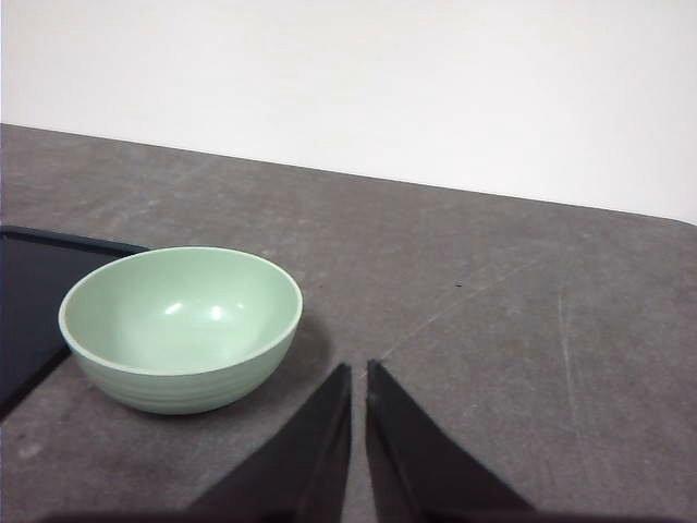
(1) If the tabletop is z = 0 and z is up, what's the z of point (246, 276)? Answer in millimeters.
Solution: ~40 mm
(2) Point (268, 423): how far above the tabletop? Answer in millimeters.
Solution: ~0 mm
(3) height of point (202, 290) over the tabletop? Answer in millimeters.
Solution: ~24 mm
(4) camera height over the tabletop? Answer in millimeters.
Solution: ~227 mm
